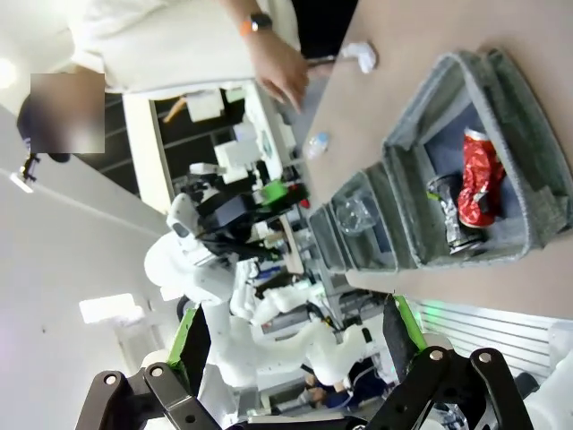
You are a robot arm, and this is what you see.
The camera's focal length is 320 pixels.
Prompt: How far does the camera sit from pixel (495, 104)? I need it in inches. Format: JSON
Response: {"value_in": 11.0}

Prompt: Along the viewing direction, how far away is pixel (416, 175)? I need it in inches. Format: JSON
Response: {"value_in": 20.9}

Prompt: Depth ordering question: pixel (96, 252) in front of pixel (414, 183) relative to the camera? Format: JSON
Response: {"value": false}

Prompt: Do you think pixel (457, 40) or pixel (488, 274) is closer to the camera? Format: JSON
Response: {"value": "pixel (457, 40)"}

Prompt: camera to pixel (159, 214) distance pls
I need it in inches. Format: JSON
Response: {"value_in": 219.8}

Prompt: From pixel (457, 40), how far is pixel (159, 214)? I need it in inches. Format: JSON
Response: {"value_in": 228.0}

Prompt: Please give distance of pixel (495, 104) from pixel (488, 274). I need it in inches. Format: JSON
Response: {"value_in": 10.6}

